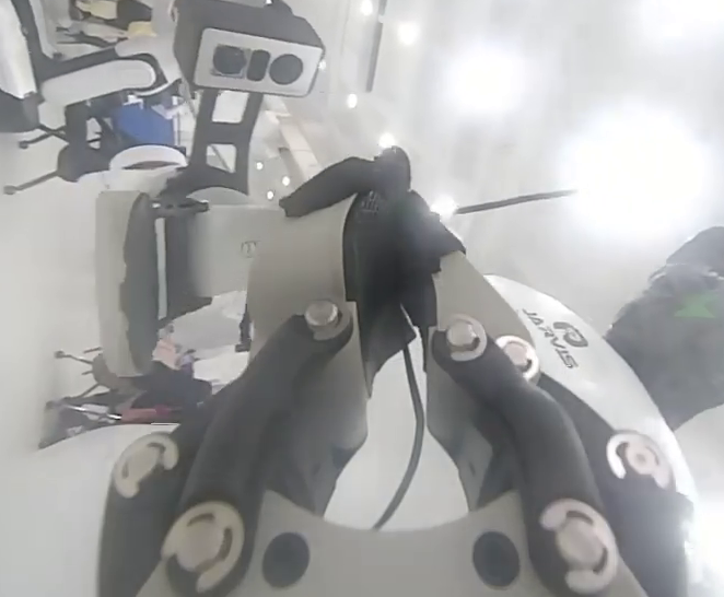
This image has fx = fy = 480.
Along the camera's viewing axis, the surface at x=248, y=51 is 21.1 centimetres out.
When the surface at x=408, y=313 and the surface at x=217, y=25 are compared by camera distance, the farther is the surface at x=217, y=25.
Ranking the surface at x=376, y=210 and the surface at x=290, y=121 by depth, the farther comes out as the surface at x=290, y=121.
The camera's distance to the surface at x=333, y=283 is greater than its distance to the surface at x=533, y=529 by 4.2 centimetres.
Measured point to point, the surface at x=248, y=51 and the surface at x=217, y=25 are 1.7 centimetres apart.
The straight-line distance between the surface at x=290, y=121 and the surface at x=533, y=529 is 751.8 centimetres.
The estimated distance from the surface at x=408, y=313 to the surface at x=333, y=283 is 2.5 centimetres.
